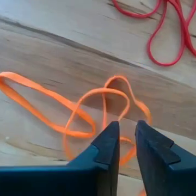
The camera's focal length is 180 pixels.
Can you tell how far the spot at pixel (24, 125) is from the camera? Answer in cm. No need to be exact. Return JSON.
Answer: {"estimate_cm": 15}
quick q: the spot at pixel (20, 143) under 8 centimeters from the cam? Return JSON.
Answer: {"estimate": false}
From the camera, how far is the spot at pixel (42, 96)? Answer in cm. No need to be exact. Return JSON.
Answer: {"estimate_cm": 14}
